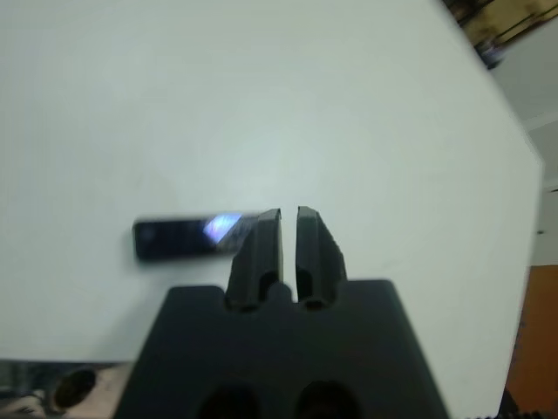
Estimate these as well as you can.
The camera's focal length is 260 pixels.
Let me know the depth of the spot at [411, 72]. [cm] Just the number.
36.8
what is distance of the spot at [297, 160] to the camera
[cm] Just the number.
23.1
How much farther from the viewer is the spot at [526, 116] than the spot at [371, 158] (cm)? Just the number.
192.9
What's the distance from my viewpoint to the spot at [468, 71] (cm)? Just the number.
47.4
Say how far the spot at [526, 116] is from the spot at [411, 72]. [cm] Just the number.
275.3
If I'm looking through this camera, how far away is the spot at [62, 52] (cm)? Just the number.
15.8
